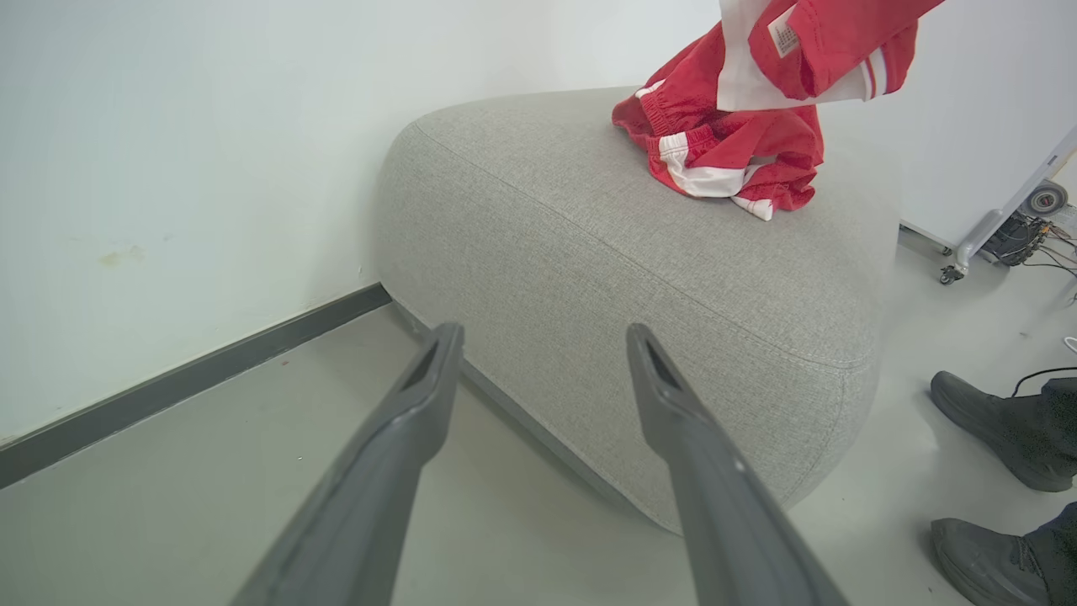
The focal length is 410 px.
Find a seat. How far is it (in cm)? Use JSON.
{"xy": [589, 245], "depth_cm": 36.1}
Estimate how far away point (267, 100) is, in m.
0.394
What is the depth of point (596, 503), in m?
0.526
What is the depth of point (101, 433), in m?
0.431
